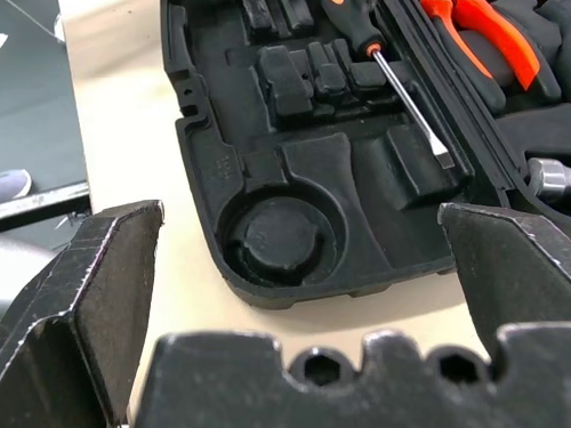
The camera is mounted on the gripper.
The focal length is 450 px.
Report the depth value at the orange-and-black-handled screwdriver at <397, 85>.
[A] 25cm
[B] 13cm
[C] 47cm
A

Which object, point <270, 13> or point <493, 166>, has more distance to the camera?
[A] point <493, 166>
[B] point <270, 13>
B

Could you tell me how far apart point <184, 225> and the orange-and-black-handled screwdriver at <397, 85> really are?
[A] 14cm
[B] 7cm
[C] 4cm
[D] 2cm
A

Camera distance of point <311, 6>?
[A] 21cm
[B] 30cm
B

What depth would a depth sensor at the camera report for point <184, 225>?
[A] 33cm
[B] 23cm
B

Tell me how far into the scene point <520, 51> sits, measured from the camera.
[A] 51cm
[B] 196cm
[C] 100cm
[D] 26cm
D

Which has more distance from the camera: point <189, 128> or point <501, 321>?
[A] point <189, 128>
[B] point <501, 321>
A

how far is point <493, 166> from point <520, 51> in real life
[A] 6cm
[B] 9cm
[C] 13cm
B

